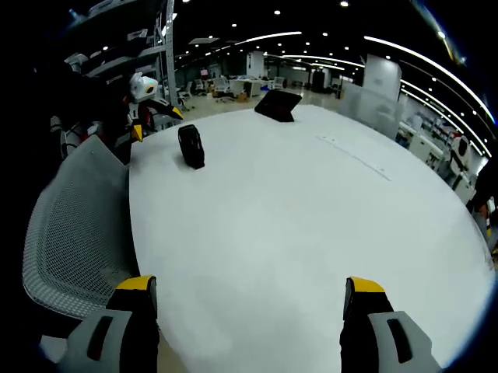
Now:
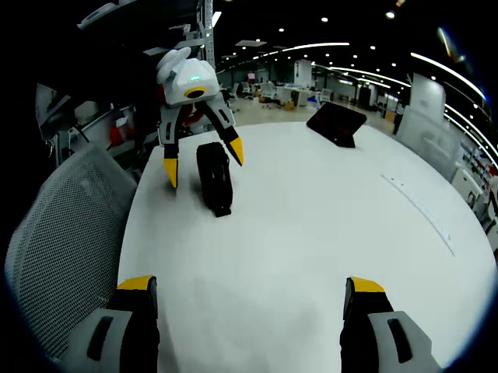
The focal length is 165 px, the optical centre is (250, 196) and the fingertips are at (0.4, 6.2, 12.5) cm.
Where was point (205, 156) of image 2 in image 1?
[184, 133]
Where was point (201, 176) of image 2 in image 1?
[182, 146]
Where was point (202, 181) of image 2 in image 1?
[183, 150]
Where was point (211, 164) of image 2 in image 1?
[189, 136]
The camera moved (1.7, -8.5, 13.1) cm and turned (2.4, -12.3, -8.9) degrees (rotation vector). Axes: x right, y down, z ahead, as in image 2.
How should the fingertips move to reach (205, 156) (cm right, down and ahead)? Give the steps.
In image 1: (184, 133)
Lens distortion: too large to triangulate
Estimated depth ≈ 23.9 cm
Right of the camera ≈ -6.8 cm
Down from the camera ≈ -6.1 cm
From the fingertips = (right, down, depth) - fingertips = (-6.8, -6.1, 23.9) - (0.4, 6.2, 12.5) = (-7.2, -12.3, 11.4) cm
Between the fingers? no
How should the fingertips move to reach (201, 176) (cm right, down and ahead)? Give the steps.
In image 1: (182, 146)
Lens distortion: too large to triangulate
Estimated depth ≈ 24.5 cm
Right of the camera ≈ -7.5 cm
Down from the camera ≈ -3.1 cm
From the fingertips = (right, down, depth) - fingertips = (-7.5, -3.1, 24.5) - (0.4, 6.2, 12.5) = (-7.9, -9.3, 12.0) cm
Between the fingers? no
